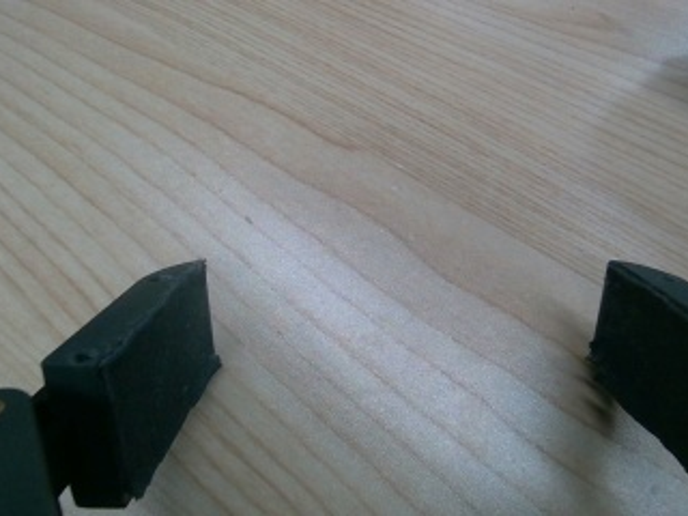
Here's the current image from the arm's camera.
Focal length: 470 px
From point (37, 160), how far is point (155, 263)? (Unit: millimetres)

51 millimetres

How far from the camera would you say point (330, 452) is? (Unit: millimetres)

91 millimetres

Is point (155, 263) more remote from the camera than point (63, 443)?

yes

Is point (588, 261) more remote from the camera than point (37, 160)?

no

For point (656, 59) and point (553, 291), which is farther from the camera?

point (656, 59)

